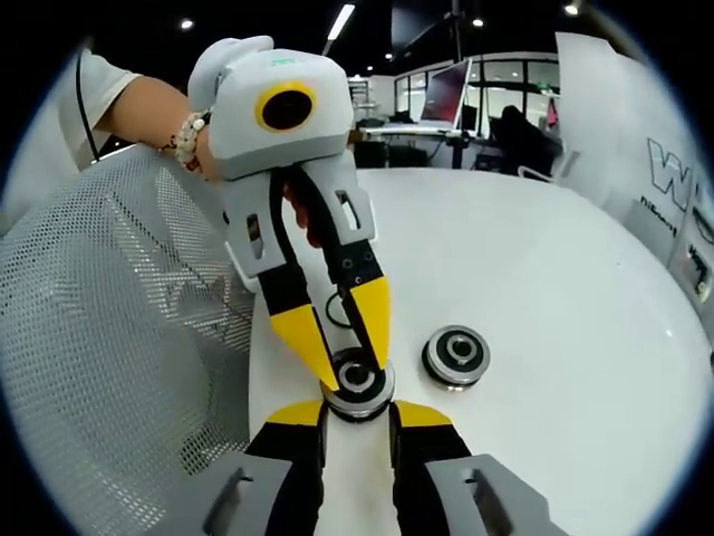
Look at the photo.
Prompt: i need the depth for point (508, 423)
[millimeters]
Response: 105 millimeters

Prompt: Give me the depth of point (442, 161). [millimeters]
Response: 1661 millimeters

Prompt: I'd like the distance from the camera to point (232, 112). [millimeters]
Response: 72 millimeters

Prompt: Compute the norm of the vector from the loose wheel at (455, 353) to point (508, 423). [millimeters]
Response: 61 millimeters

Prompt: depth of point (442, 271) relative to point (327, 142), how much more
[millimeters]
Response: 107 millimeters

